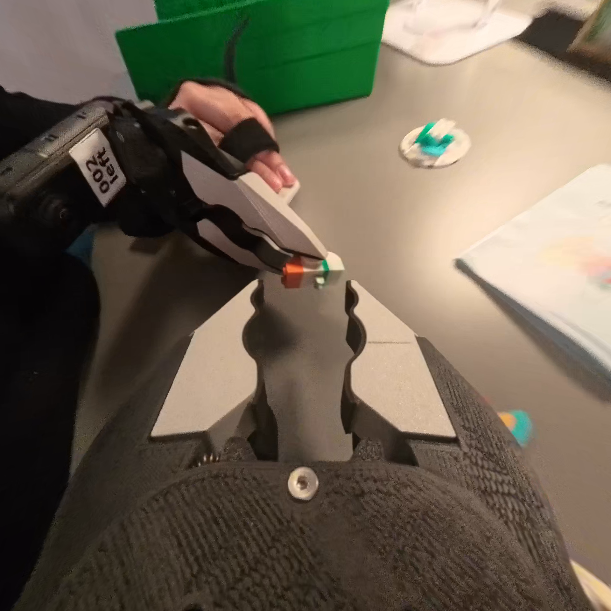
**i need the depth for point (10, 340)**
~16.1 centimetres

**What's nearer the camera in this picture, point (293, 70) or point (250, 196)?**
point (250, 196)

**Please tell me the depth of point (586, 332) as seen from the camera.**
~15.7 centimetres

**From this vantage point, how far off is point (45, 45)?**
~170.7 centimetres

